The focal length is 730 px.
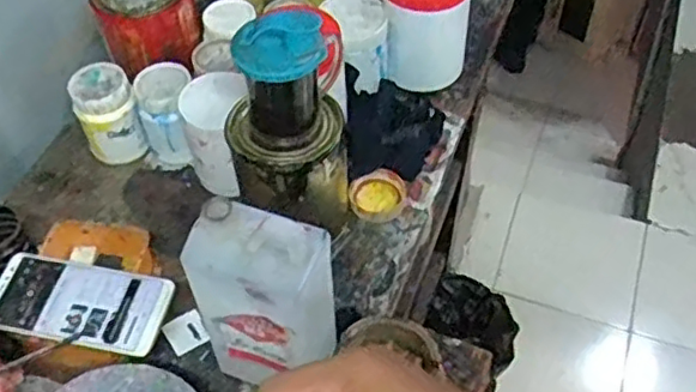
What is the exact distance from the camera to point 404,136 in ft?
2.610

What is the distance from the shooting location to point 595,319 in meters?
1.544

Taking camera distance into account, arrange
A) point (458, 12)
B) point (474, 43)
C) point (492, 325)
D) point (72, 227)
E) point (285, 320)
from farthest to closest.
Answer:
point (492, 325) → point (474, 43) → point (458, 12) → point (72, 227) → point (285, 320)

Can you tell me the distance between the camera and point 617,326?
5.026ft

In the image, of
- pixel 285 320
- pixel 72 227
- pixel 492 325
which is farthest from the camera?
pixel 492 325

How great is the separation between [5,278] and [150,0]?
327 millimetres

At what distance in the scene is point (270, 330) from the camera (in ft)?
1.858

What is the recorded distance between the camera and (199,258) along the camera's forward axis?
0.513 metres

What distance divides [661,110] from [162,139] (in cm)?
150.9

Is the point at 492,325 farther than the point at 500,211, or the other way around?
the point at 500,211

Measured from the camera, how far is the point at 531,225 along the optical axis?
1630 mm

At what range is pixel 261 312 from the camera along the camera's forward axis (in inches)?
21.20

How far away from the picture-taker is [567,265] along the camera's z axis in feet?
5.214

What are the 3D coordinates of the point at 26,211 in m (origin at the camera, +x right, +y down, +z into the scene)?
(-0.346, 0.017, 0.789)

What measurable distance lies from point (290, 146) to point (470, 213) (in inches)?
44.61

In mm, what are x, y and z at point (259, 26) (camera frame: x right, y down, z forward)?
(-72, -137, 591)

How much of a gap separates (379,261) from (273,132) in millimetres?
184

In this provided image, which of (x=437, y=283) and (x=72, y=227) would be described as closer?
(x=72, y=227)

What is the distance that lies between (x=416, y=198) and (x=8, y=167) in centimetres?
52.5

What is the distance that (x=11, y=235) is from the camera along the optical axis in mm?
684

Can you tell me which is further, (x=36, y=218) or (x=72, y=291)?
(x=36, y=218)

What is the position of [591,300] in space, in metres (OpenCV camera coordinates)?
(0.521, 0.223, 1.547)

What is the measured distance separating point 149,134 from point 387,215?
0.905 ft
